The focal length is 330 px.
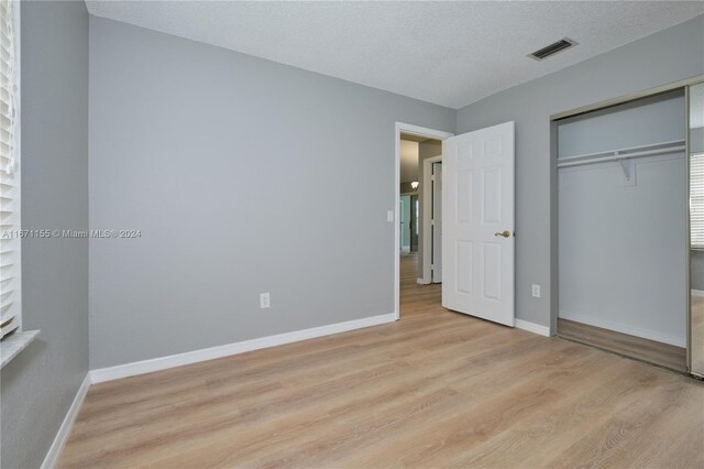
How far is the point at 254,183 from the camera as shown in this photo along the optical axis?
275 centimetres

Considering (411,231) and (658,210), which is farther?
(411,231)

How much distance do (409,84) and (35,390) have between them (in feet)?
11.4

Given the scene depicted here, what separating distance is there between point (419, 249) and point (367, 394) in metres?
3.91

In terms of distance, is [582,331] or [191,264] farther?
[582,331]

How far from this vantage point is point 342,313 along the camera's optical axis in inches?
128

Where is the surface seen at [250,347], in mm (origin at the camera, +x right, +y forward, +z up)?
(-846, 2740, -937)

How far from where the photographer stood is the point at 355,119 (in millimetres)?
3297

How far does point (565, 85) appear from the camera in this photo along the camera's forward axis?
3.01m

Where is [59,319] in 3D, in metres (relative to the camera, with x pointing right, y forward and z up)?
(-1.40, 1.58, -0.41)

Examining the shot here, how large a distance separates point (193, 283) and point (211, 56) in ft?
5.78

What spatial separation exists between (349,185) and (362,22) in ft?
4.55

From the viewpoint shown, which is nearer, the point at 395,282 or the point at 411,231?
the point at 395,282

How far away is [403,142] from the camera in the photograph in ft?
22.2

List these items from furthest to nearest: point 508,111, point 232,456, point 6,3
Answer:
1. point 508,111
2. point 232,456
3. point 6,3

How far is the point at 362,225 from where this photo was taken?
11.0 ft

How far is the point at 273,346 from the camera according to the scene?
2.83m

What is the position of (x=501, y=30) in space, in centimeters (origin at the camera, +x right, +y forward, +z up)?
(109, 240, 149)

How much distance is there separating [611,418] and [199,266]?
9.09 feet

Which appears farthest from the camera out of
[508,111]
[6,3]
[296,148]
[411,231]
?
[411,231]

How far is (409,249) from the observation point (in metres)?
12.2

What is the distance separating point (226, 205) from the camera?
263 cm

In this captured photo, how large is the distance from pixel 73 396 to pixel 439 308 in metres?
3.44
